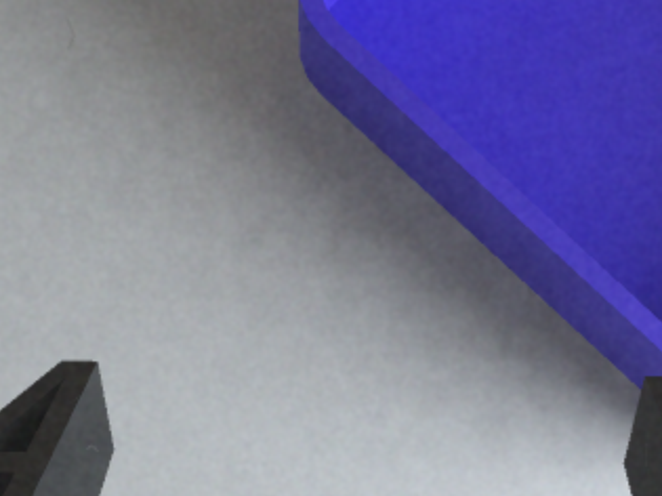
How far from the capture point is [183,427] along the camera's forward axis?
0.205 m

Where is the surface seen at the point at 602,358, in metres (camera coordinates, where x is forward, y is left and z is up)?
(0.209, -0.062, -0.025)

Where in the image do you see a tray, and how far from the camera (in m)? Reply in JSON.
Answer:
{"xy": [656, 131], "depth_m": 0.212}

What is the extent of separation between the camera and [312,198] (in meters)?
0.211

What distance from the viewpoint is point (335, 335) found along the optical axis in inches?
8.17

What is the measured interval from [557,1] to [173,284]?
0.109 m

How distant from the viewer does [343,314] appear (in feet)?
0.683

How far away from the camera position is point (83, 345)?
206 mm

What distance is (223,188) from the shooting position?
0.211 meters

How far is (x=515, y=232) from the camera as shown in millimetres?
182

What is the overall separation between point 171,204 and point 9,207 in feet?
0.117

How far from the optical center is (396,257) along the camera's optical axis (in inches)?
8.26

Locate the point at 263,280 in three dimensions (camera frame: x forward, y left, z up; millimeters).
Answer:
(209, 15, -7)
